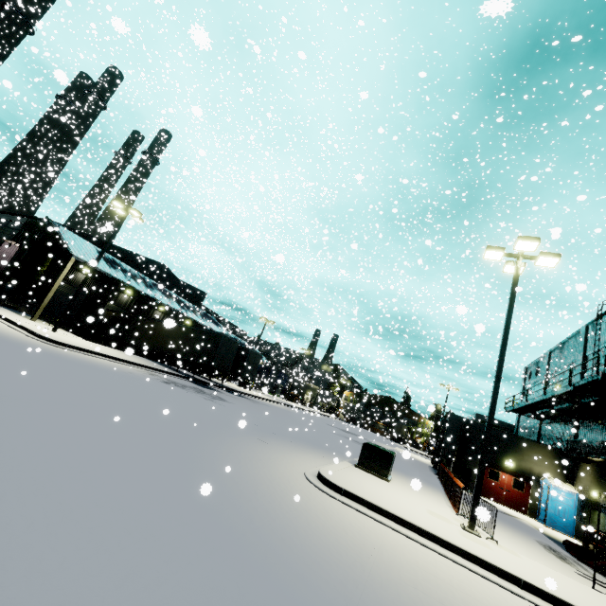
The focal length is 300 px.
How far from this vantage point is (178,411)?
461 inches

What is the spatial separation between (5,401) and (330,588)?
23.0 ft

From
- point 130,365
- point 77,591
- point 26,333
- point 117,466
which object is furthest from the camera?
point 130,365

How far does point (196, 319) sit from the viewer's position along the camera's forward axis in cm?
3588

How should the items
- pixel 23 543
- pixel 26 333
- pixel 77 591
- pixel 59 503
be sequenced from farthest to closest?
1. pixel 26 333
2. pixel 59 503
3. pixel 23 543
4. pixel 77 591

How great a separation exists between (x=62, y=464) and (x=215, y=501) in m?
2.48

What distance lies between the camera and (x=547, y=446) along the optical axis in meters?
22.2

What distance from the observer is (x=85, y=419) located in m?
6.91

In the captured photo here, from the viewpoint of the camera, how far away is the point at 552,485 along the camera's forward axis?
65.4ft

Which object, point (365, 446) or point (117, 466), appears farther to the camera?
point (365, 446)

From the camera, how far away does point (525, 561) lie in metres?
8.27

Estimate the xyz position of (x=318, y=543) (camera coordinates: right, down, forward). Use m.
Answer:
(0.27, 4.19, 5.27)

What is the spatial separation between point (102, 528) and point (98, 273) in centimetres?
3301

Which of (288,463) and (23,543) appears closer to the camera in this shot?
(23,543)

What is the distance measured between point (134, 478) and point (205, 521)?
1.45 meters

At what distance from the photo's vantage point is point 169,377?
2219 centimetres

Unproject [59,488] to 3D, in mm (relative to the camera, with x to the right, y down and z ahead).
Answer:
(-3216, 2441, 3996)

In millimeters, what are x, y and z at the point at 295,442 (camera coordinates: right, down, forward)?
(-354, 6957, 15094)

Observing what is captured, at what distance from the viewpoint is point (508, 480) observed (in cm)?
2236

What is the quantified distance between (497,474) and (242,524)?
2541 centimetres

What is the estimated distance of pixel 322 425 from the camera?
3316cm

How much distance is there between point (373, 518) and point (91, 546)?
22.2ft

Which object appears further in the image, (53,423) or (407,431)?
(407,431)
